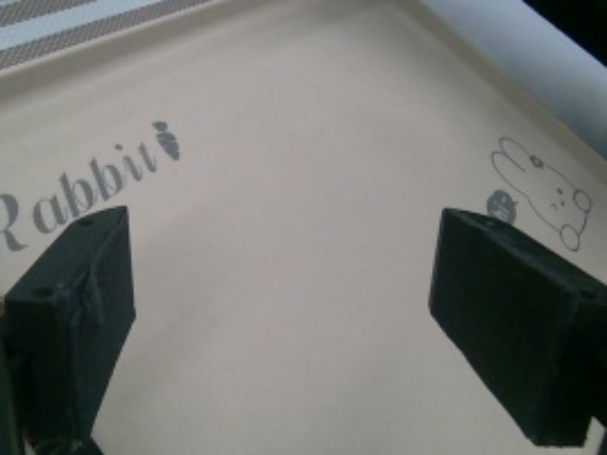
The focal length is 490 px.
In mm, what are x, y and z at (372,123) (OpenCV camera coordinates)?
(36, -57, 276)

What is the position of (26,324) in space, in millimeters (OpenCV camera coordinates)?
(-38, 13, 62)

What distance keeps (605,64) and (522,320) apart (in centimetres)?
52.9

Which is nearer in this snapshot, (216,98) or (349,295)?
(349,295)

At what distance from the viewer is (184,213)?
0.598ft

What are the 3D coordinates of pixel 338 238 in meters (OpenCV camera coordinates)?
(0.014, 0.005, 0.216)

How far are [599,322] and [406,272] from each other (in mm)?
148

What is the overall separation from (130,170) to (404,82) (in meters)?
0.199

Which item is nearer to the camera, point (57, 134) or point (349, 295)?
point (57, 134)

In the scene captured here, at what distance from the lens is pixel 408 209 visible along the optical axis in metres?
0.250

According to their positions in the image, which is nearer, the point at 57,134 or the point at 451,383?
the point at 57,134

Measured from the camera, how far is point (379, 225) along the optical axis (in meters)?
0.234

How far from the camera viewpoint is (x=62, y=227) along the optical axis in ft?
0.506

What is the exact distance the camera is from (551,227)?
12.03 inches

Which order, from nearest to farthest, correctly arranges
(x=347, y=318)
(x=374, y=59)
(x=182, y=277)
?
(x=182, y=277) < (x=347, y=318) < (x=374, y=59)

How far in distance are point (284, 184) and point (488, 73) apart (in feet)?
0.721

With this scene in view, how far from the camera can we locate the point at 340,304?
197 millimetres

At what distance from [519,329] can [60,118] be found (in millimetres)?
167

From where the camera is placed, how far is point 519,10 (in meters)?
0.494

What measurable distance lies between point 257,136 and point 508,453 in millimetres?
164

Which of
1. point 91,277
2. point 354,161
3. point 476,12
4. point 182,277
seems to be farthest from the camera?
point 476,12

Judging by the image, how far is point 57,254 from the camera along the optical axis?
74mm

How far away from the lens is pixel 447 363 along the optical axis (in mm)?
208
